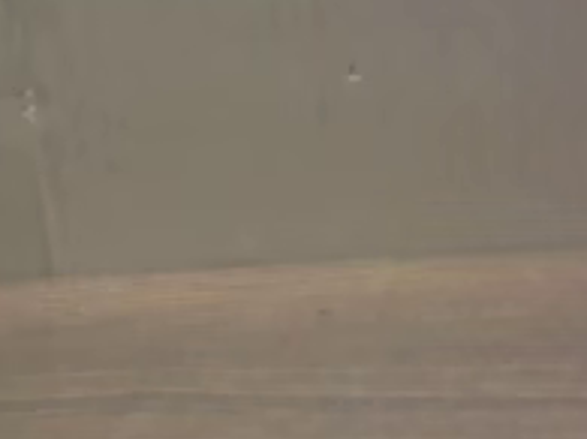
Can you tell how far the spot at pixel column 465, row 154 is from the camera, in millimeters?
614
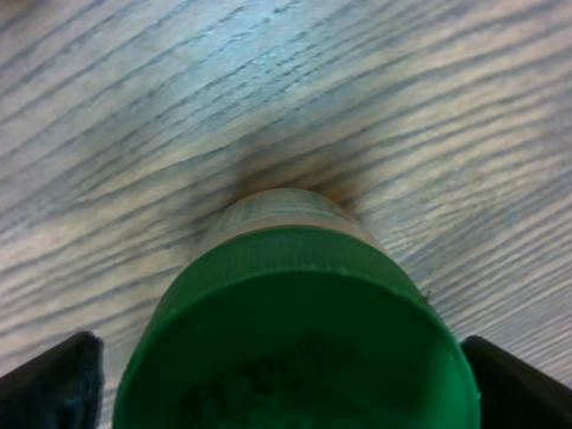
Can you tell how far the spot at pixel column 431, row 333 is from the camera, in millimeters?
64
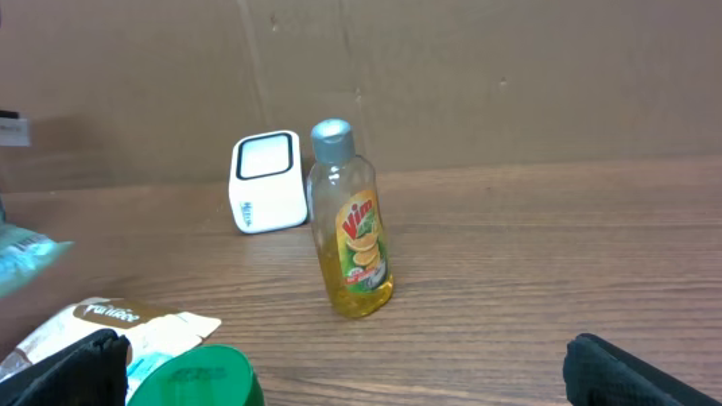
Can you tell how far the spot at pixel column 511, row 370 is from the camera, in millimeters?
303
